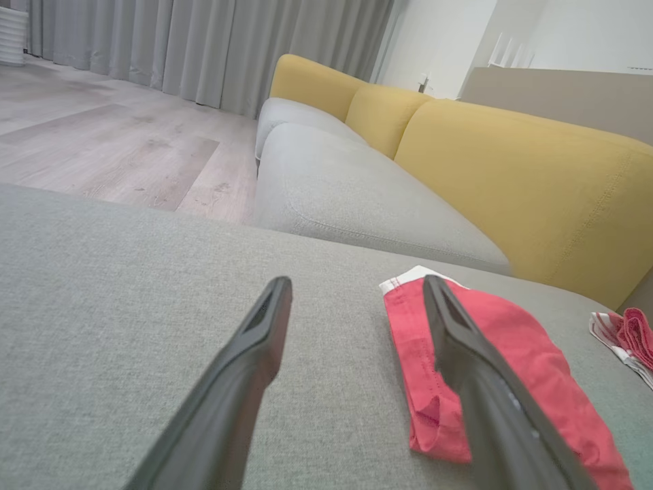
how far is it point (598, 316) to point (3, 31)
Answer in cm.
340.6 centimetres
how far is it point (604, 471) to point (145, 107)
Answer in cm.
293.0 centimetres
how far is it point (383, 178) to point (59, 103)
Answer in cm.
198.9 centimetres
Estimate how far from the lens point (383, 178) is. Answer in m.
0.936 metres
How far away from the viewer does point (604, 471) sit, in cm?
17.0 centimetres
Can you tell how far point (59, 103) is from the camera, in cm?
192.3 centimetres
